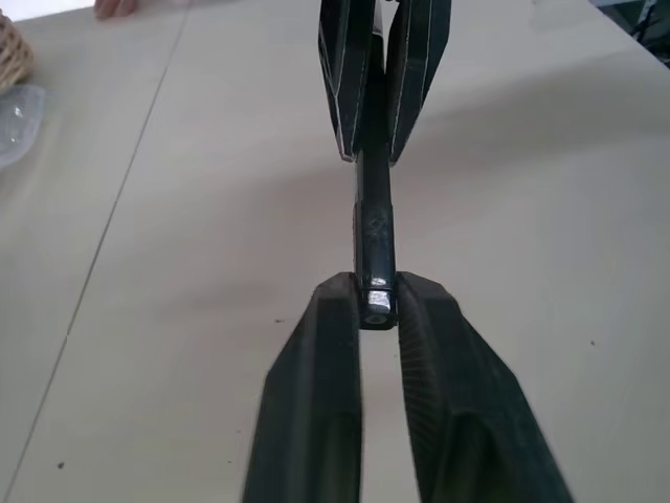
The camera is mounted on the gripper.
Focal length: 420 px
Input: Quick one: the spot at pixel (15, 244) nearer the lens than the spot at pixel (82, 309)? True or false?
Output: false
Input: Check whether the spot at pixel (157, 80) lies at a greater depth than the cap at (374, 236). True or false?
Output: true
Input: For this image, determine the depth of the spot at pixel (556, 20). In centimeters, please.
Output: 35.2 cm
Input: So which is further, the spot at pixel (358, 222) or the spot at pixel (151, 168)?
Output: the spot at pixel (151, 168)
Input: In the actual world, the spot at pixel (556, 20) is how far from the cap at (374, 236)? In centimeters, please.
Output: 36.4 cm
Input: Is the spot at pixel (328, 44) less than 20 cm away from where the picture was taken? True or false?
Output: true
